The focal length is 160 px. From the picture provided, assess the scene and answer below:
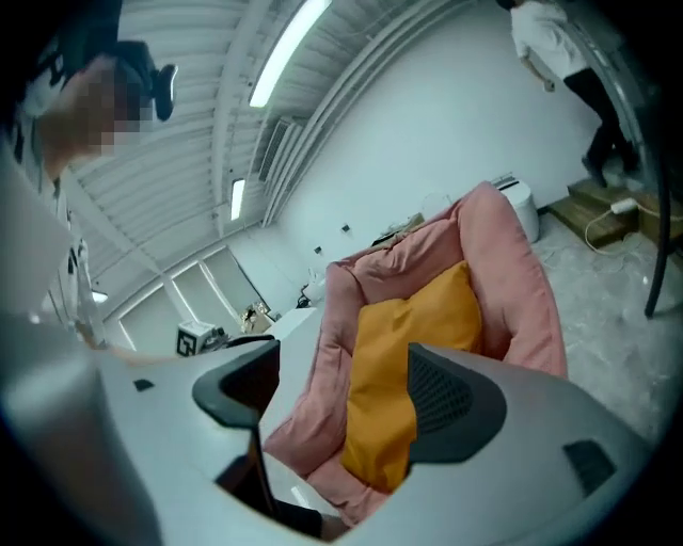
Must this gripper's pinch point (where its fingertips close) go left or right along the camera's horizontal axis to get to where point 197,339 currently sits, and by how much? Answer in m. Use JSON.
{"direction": "left", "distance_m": 0.256}

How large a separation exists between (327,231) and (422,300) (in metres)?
3.19

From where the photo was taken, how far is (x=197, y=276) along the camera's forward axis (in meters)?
3.13

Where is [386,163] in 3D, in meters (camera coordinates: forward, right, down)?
(1.957, 0.611, -1.407)

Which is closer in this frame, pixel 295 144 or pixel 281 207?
pixel 295 144

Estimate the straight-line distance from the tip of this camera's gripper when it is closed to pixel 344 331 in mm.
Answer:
460

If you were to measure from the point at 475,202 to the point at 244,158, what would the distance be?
295.2cm

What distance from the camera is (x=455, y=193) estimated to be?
5.318 ft

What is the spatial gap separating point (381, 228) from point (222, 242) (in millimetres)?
3860

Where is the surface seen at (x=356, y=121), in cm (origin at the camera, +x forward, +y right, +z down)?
(183.2, 21.0, -206.7)

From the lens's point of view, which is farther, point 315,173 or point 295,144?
point 315,173

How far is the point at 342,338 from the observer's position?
1.726 ft

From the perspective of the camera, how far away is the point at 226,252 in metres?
3.66

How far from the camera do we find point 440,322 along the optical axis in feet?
0.89

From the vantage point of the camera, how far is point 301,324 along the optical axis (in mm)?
1233

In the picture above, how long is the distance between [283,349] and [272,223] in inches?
163.08

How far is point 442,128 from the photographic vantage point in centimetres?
131.5

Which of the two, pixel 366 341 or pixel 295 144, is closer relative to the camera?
pixel 366 341

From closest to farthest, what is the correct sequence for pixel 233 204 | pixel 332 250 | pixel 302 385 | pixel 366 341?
pixel 366 341
pixel 302 385
pixel 233 204
pixel 332 250

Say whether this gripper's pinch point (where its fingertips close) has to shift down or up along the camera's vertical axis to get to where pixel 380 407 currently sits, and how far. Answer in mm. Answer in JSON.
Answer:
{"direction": "down", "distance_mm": 262}

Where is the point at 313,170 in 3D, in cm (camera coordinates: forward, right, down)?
(275.5, -54.5, -181.0)

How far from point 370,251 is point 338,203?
8.172ft

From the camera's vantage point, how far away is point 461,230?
0.34 meters

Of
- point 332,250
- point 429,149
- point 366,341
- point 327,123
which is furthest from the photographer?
point 332,250

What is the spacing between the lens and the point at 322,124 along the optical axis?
6.039 ft

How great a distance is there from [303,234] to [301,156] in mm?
1903

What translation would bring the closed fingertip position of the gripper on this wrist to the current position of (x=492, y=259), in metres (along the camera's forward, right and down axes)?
(0.136, 0.294, -0.065)
